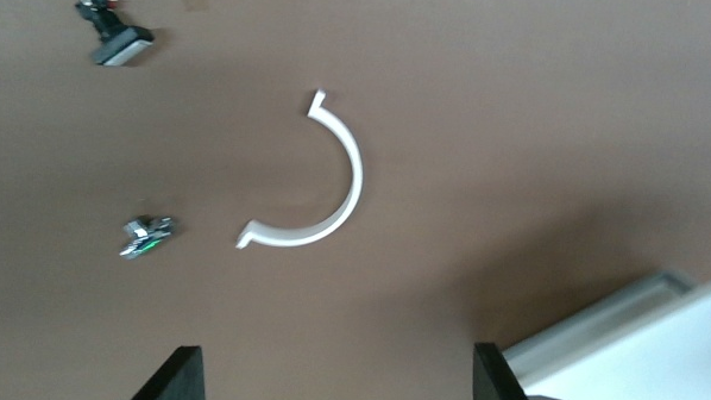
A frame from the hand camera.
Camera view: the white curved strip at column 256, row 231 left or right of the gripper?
left
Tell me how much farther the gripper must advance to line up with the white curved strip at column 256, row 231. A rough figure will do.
35cm
